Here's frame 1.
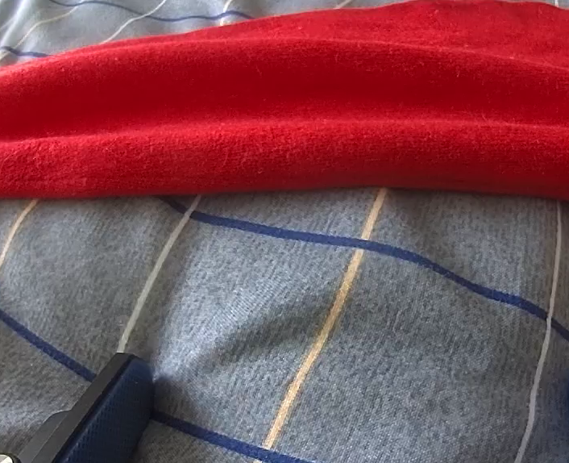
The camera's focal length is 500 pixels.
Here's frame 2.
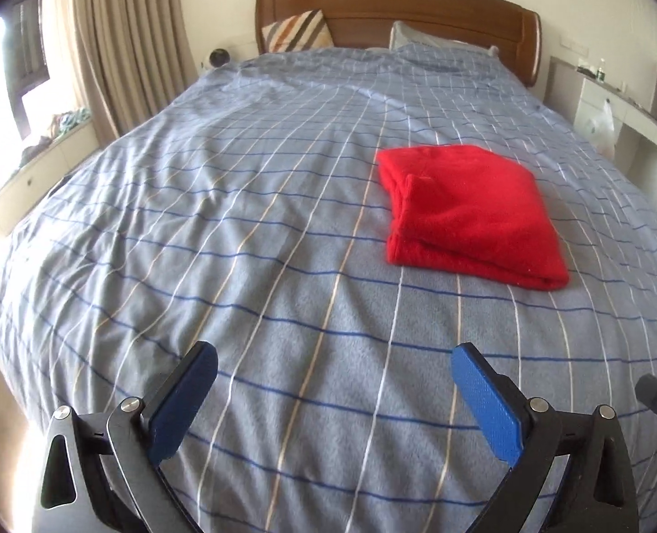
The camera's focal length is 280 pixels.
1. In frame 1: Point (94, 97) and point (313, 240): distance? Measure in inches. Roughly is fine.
That's roughly 3 inches.
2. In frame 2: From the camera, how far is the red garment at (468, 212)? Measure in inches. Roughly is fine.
Looks like 8 inches.
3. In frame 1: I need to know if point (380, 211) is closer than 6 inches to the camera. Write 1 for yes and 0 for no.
1
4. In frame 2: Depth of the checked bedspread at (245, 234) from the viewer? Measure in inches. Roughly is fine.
Roughly 10 inches from the viewpoint.
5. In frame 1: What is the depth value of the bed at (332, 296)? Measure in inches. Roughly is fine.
I'd say 4 inches.
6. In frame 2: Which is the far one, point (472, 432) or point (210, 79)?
Point (210, 79) is the more distant one.
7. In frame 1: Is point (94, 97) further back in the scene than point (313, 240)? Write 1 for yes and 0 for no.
1
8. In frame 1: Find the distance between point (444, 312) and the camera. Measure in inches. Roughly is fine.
It's about 4 inches away.
